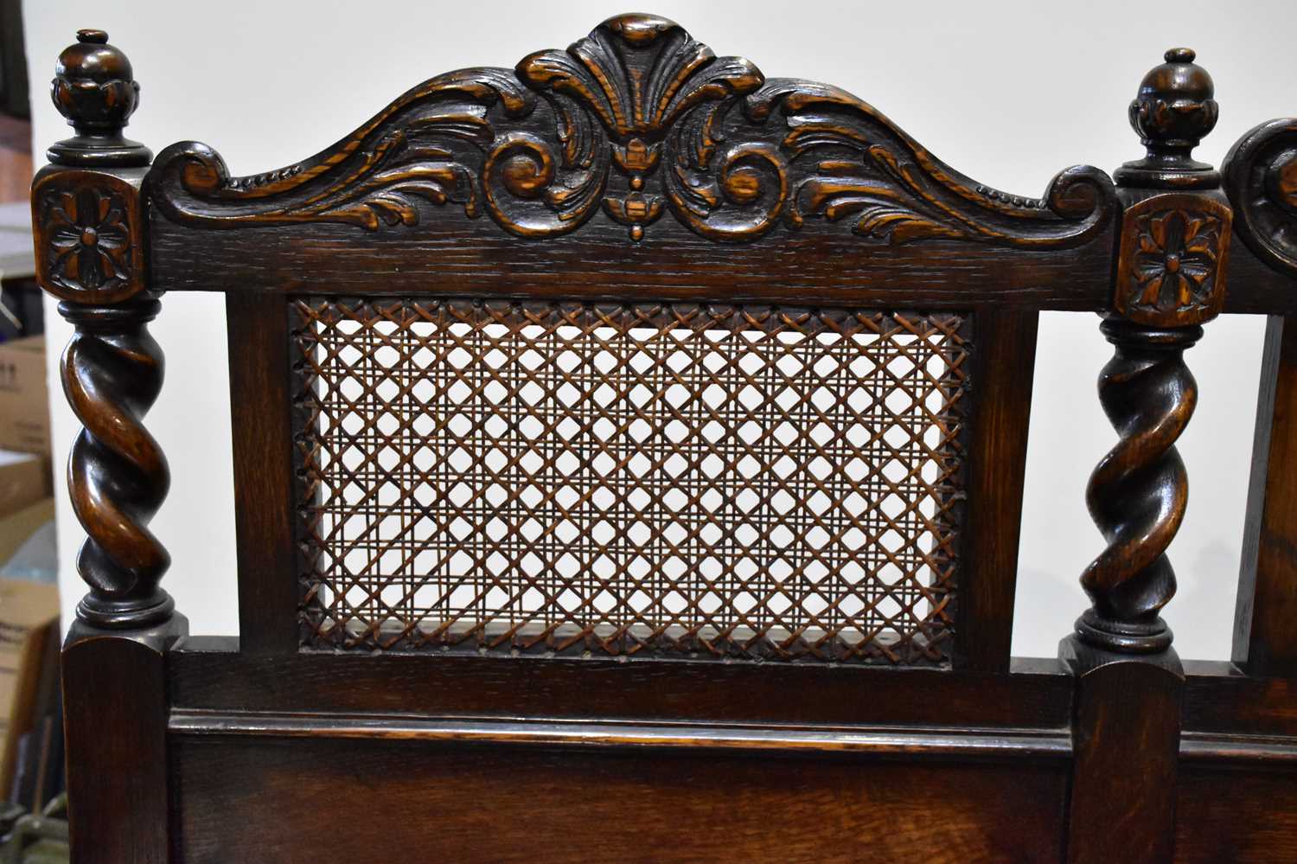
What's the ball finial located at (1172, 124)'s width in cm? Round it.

About 3cm, judging by the image.

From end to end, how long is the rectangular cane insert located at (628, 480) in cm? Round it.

That's around 27cm.

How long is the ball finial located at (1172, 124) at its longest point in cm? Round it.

5cm, roughly.

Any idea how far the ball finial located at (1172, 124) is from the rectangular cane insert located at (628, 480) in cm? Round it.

~25cm

